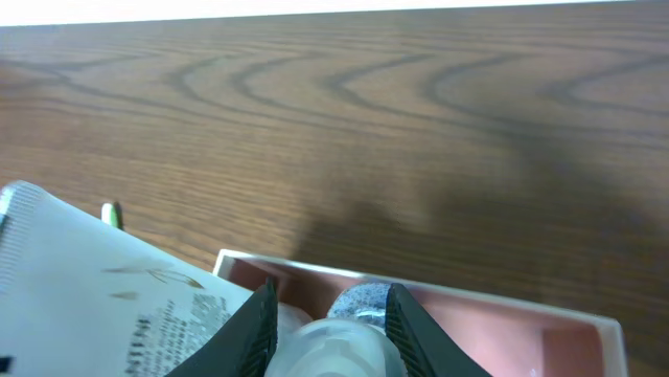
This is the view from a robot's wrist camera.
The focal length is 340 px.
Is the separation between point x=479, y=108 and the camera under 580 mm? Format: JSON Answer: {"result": true}
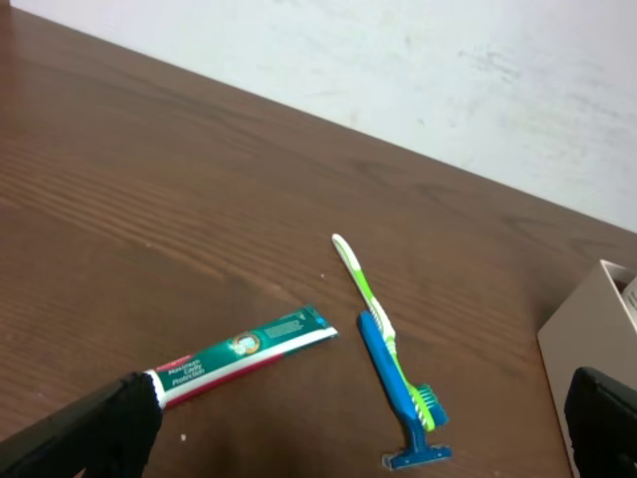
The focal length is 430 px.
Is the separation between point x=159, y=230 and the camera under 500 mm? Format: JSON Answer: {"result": true}
